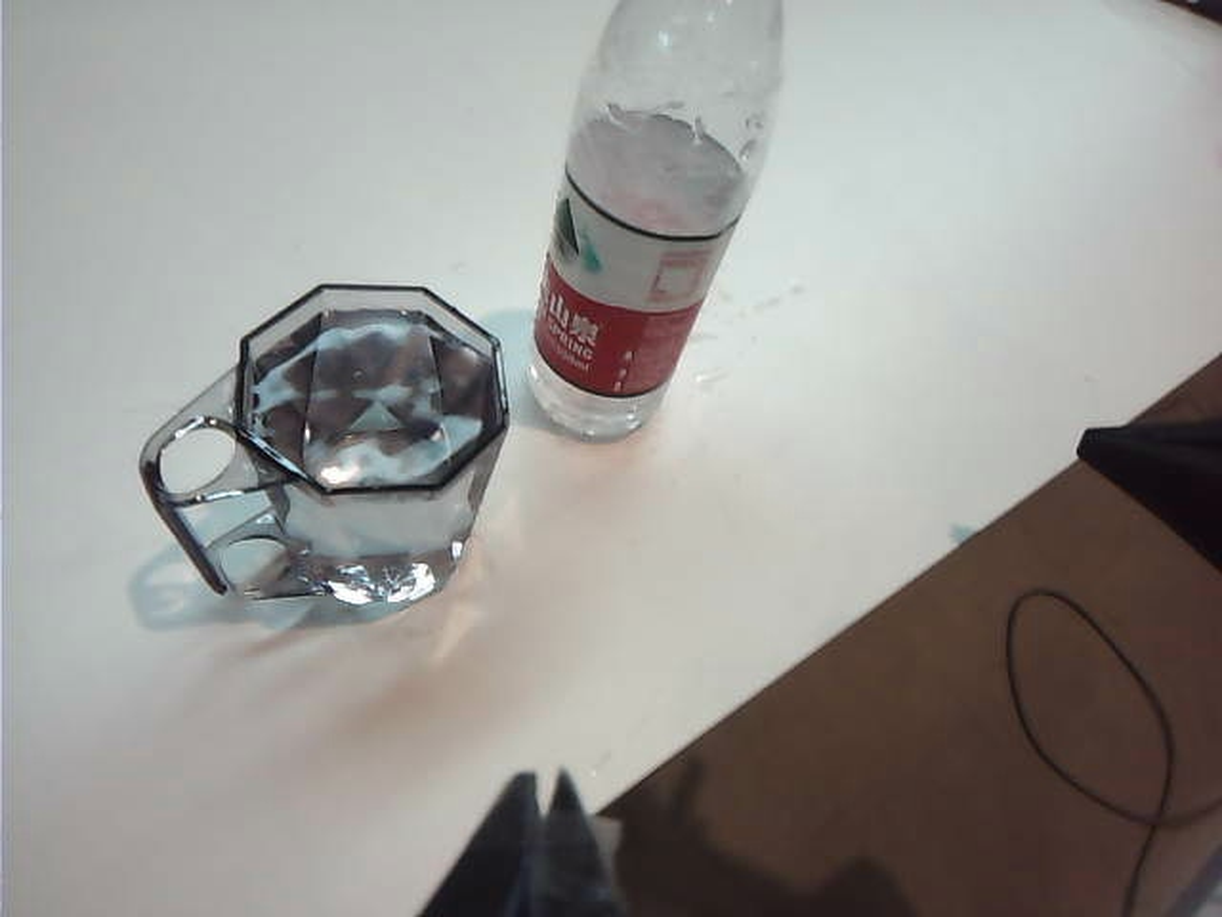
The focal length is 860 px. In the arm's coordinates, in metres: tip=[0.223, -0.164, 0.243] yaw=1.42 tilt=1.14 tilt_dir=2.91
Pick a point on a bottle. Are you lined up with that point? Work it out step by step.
Bottle: at (673, 119)
Spot straight below the gripper: below the picture
Error right in the picture ≈ 0.030 m
Error up in the picture ≈ 0.219 m
Picture right, in the arm's axes = (cos(yaw), sin(yaw)) = (cos(1.42), sin(1.42)) = (0.150, 0.989)
Picture up, in the arm's axes = (-sin(yaw), cos(yaw)) = (-0.989, 0.150)
Move = error right × picture right + error up × picture up = 0.030 × (0.150, 0.989) + 0.219 × (-0.989, 0.150) = (-0.212, 0.063) m
Goal = tip + move = (0.223, -0.164) + (-0.212, 0.063) = (0.011, -0.101) m
Length of the move = √((-0.212)² + 0.063²) = 0.221 m
Lined up (within 0.02 m)? 0.221 ≥ 0.02, so no
